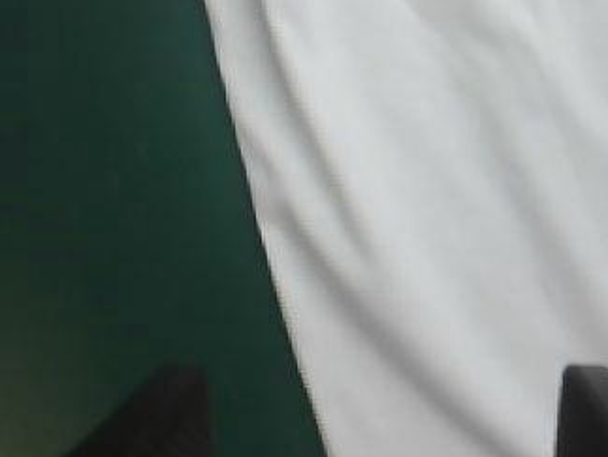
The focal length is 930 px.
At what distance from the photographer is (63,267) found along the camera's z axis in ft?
1.078

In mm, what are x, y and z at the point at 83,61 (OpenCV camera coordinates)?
(-76, -59, 331)

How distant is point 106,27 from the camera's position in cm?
33.1

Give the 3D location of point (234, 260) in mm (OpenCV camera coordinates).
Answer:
(-24, 11, 324)

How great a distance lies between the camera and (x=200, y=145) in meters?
0.327

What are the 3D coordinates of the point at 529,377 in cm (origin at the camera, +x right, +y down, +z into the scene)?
(7.8, 5.1, 31.7)

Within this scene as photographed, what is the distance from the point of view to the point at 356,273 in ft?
1.033

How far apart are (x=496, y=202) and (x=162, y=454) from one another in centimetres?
23.7

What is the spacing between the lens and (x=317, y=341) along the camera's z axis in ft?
1.015

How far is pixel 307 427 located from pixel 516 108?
5.23 inches

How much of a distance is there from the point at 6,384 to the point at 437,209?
0.157 meters

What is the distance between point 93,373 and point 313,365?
76mm

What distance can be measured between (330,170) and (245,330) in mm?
62

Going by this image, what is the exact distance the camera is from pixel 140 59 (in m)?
0.329

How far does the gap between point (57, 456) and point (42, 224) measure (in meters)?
0.078

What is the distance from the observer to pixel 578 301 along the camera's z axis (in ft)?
1.051

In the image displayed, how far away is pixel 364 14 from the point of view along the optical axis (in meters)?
0.328

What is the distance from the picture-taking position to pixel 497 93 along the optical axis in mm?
325
